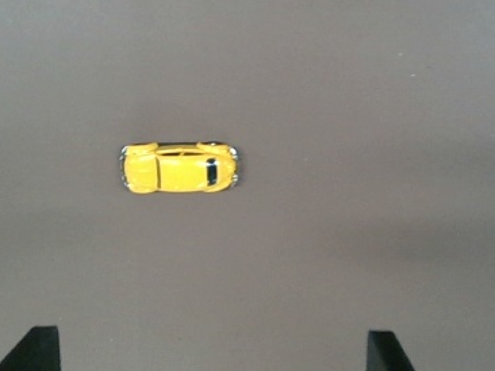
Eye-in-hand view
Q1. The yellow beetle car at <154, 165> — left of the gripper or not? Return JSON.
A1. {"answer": true}

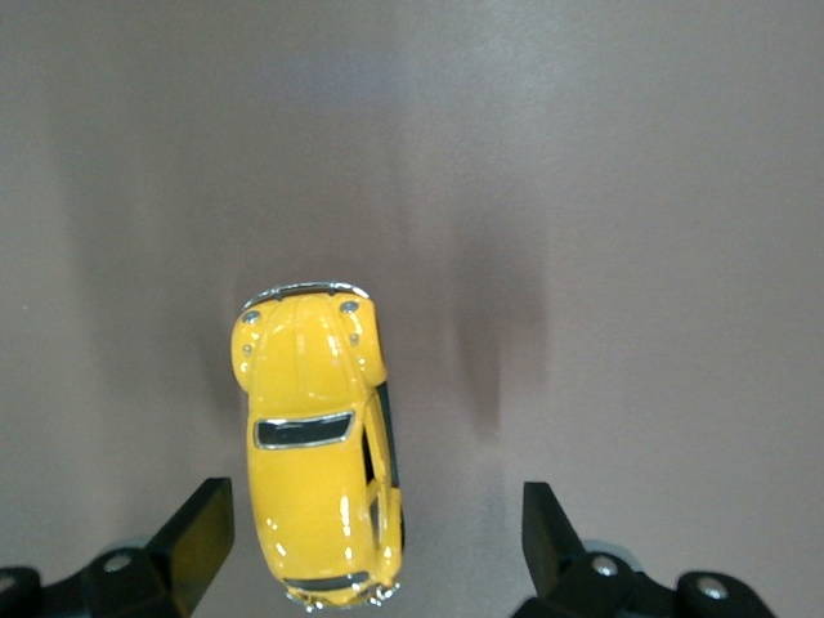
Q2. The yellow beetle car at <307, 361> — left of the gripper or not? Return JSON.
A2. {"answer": true}

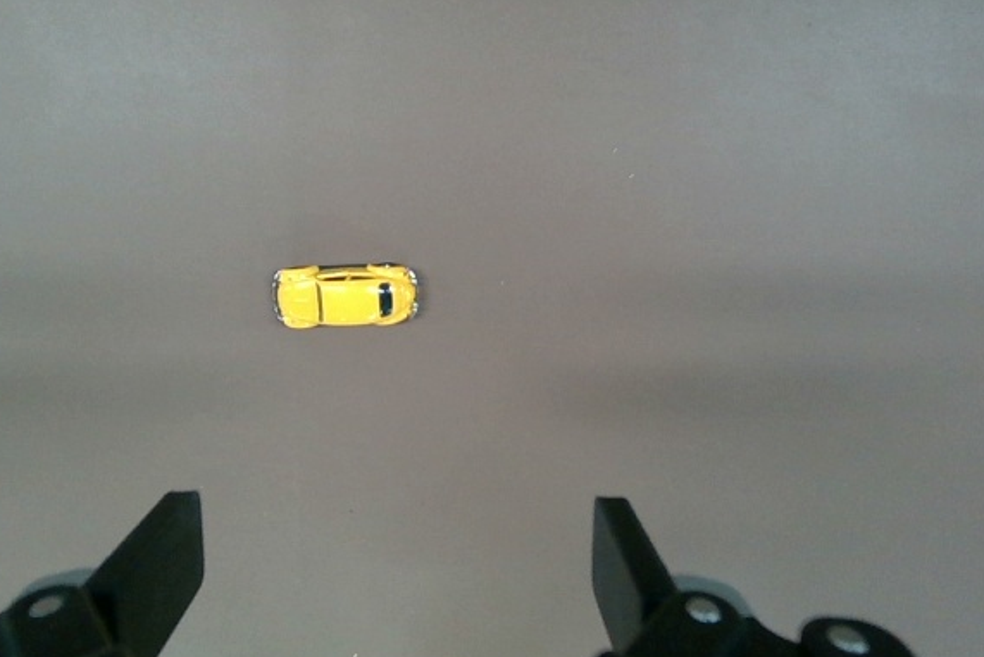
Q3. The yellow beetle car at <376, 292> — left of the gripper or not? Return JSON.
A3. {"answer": true}

